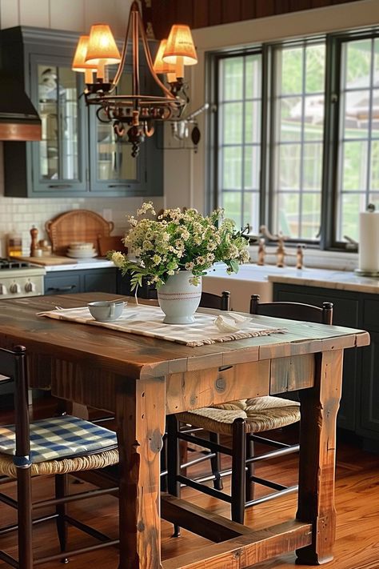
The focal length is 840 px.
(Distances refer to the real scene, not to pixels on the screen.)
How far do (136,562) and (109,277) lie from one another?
3545 millimetres

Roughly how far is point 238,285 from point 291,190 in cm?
109

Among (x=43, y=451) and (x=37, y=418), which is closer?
(x=43, y=451)

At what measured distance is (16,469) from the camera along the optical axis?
2881 millimetres

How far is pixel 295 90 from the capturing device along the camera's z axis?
6.09 metres

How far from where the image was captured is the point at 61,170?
6.17 metres

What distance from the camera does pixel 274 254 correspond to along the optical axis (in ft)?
20.2

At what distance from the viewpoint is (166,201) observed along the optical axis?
6965mm

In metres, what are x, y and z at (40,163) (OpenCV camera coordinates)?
(-1.07, -0.87, 6.04)

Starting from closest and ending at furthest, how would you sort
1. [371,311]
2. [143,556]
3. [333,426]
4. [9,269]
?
[143,556]
[333,426]
[371,311]
[9,269]

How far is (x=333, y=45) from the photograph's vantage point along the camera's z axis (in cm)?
573

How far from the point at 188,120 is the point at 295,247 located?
1.26 m

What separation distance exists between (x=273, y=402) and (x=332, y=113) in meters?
2.70

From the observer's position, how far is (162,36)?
681 centimetres

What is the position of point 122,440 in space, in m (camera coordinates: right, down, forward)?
(-0.22, 0.52, 2.83)

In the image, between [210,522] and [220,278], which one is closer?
[210,522]

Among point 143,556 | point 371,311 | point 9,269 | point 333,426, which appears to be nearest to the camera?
point 143,556

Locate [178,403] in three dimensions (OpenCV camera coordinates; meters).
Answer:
(-0.04, 0.41, 2.89)

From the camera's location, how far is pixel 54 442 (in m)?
3.17

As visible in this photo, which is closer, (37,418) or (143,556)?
(143,556)

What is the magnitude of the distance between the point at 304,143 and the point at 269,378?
3281mm

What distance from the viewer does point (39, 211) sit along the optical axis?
21.2 ft

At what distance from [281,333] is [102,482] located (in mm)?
1144
